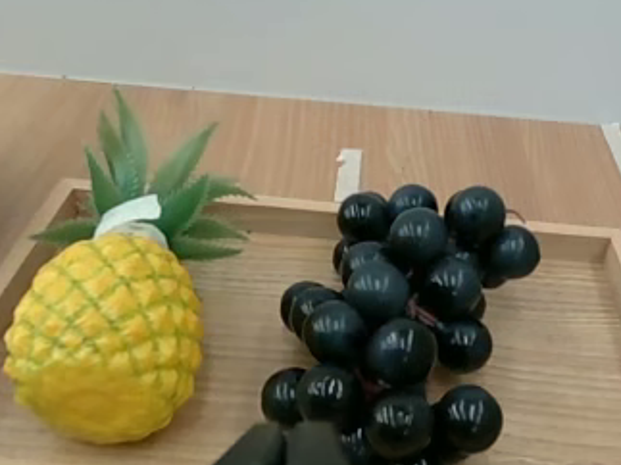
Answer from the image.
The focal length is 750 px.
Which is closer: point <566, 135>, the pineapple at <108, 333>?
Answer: pineapple at <108, 333>
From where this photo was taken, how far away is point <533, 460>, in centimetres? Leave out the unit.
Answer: 24.9
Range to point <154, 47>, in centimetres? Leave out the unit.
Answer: 47.4
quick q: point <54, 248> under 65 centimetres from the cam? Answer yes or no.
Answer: yes
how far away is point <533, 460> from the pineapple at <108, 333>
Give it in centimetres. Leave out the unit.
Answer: 14.6
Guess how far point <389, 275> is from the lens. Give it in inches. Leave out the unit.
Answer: 9.7
